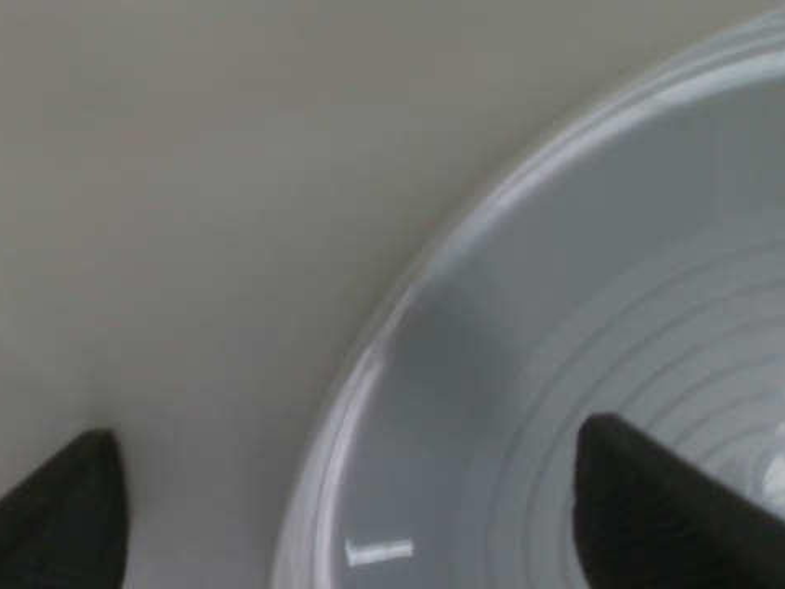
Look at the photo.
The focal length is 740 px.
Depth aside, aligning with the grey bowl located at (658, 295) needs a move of 5.4 centimeters to the right and 2.5 centimeters up.
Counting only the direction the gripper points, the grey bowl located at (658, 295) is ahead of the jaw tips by 2.2 centimeters.
